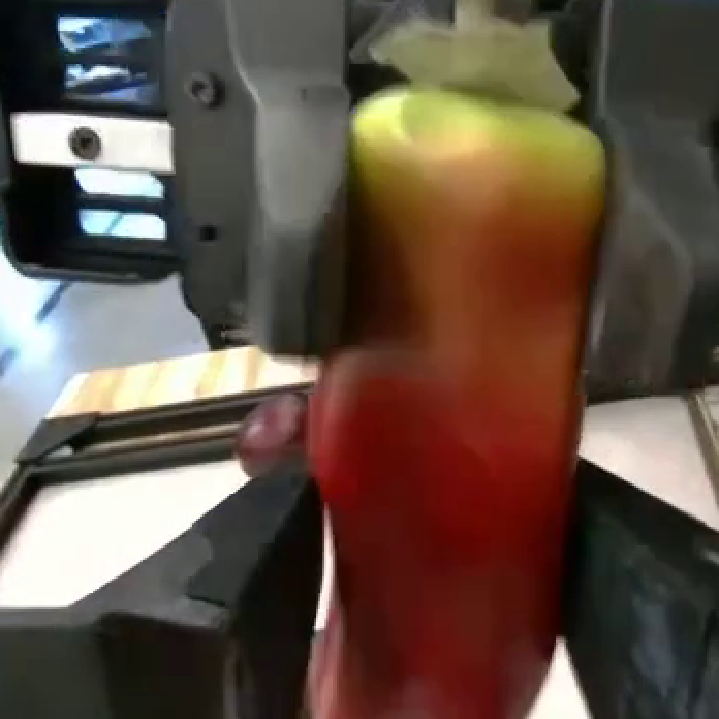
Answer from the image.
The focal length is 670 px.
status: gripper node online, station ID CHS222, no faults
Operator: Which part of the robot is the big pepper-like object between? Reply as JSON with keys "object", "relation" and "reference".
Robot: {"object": "pepper-like object", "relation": "between", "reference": "gripper jaws"}
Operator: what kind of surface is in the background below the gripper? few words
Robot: white surface with a dark frame
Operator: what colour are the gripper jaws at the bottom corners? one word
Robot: Black
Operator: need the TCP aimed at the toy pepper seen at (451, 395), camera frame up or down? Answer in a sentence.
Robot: In the camera picture, the jaws need to travel toward the toy pepper seen at (451, 395) by going up.
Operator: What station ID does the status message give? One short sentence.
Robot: The station ID is CHS222.
